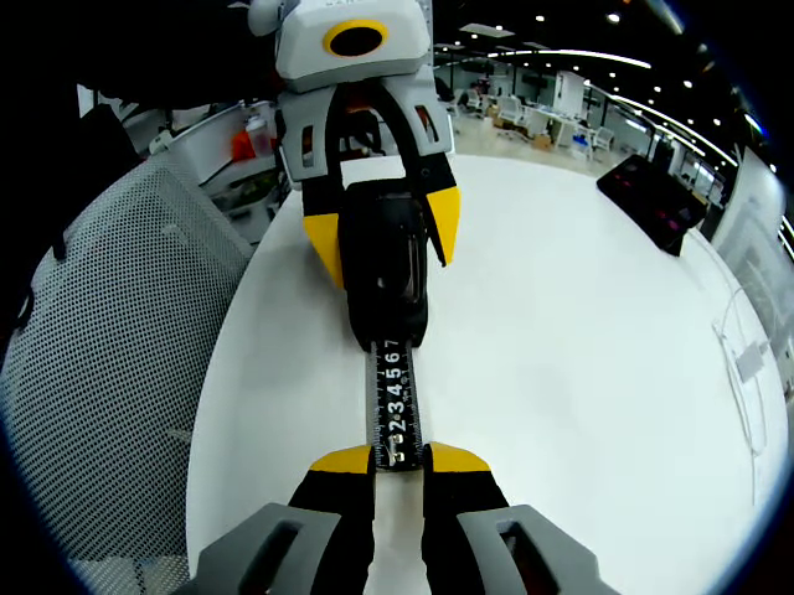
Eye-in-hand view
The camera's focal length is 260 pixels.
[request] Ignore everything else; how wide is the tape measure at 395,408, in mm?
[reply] 23
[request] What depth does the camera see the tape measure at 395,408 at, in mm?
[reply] 126
